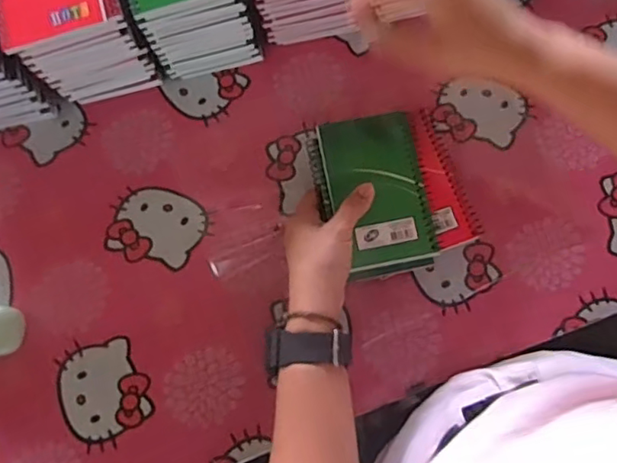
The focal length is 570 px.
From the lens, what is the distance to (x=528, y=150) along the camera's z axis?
1.650 feet

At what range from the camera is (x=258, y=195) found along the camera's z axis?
0.531m

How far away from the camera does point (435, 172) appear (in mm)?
488

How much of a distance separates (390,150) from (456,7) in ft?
0.589

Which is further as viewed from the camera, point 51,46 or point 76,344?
point 76,344

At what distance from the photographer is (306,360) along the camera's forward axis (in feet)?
1.383

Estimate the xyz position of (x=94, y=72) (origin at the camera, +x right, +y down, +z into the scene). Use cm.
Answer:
(-18.8, -14.5, 52.0)

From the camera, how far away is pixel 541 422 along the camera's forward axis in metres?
0.315

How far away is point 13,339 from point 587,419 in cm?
46.1

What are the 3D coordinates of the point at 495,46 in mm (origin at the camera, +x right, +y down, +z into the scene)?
(116, -114, 327)

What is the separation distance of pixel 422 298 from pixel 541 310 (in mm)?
105

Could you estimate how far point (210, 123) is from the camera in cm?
54.5

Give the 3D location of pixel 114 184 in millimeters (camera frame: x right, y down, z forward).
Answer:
(-175, -47, 544)

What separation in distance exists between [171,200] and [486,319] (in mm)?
304

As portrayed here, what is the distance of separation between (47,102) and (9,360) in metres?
0.233

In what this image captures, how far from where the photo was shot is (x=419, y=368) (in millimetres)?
488

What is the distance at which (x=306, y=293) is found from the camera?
43.1 cm

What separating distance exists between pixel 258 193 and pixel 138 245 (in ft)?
0.385

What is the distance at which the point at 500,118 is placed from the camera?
0.510 metres
